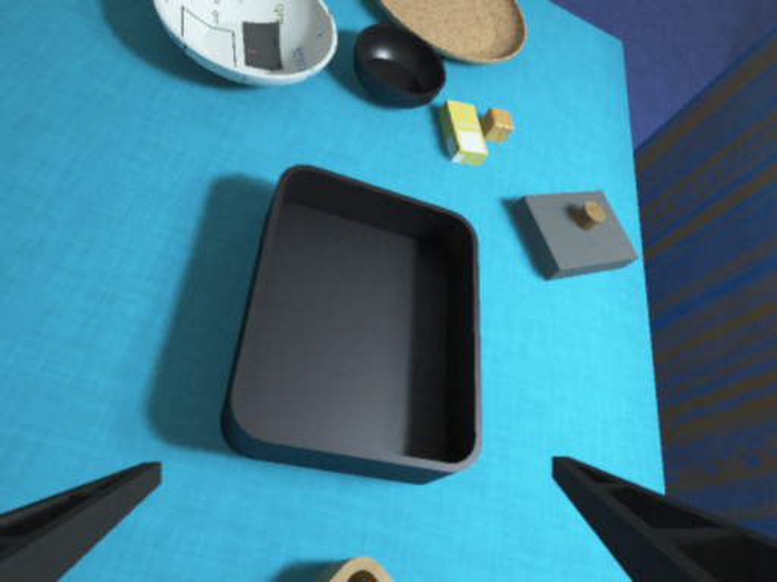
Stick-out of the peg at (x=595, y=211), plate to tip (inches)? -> 0.8
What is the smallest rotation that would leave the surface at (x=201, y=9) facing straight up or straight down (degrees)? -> 33
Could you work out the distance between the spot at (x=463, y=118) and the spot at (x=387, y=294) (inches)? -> 9.9
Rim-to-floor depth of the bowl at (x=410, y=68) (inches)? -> 1.3
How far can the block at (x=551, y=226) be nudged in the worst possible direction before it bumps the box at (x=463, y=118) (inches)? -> 2.4
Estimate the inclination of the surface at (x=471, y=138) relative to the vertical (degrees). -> 90
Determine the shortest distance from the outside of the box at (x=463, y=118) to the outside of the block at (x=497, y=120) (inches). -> 0.6
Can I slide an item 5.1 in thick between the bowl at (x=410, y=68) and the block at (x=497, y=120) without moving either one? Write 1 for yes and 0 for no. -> 0
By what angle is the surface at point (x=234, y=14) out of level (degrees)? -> 29
